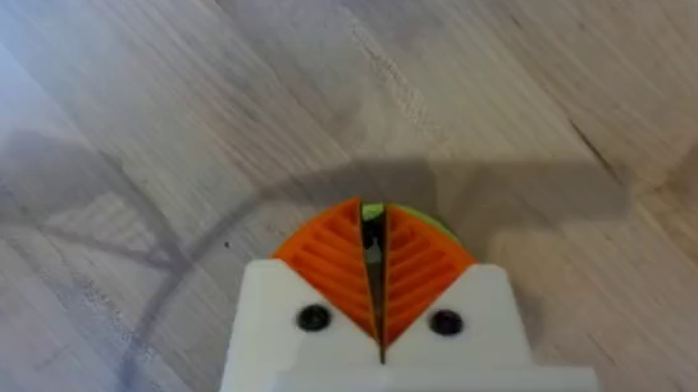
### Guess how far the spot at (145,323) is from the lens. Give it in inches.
Close to 9.3 inches.

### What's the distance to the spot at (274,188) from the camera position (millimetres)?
Somewhere near 231 millimetres.

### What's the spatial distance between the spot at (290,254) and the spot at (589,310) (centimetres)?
It's about 15.7 centimetres.

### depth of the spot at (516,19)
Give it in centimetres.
About 22.4 centimetres.

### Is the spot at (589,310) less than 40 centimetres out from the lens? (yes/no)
Yes

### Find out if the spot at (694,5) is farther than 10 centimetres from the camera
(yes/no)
Yes

